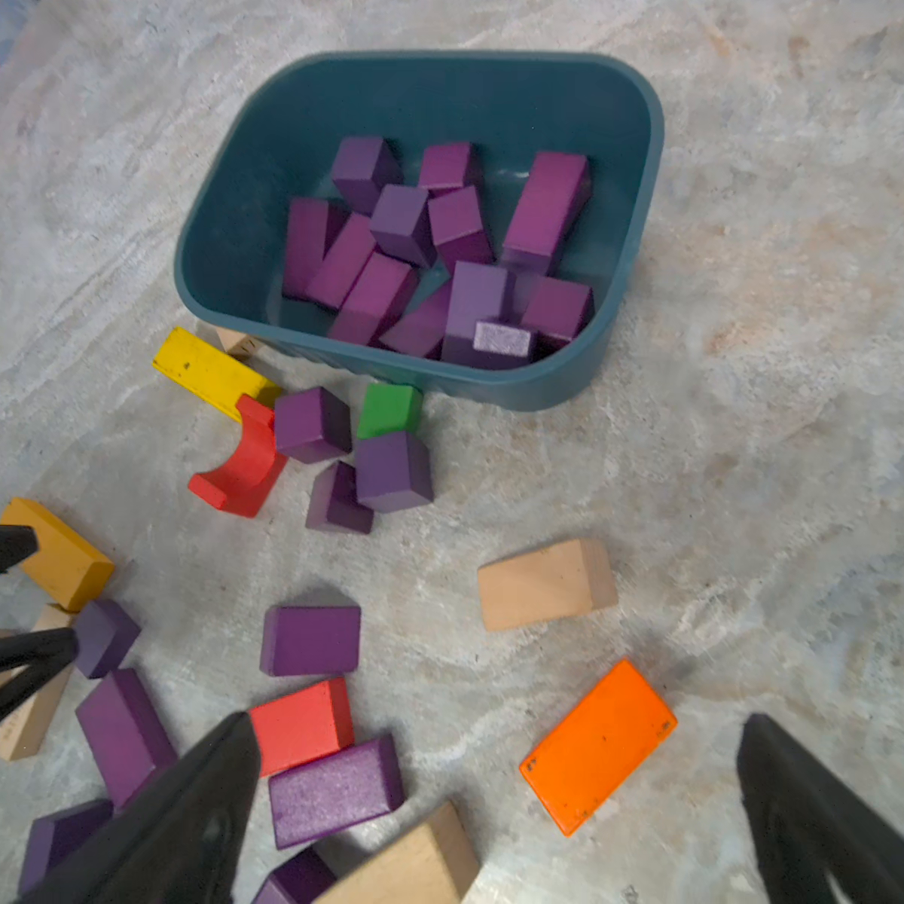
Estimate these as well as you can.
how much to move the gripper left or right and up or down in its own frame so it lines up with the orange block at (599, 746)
Right 3.6 cm; down 10.6 cm

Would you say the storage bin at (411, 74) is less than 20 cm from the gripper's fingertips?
No

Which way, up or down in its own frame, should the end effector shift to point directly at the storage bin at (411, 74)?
Up

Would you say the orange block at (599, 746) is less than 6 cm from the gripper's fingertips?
No

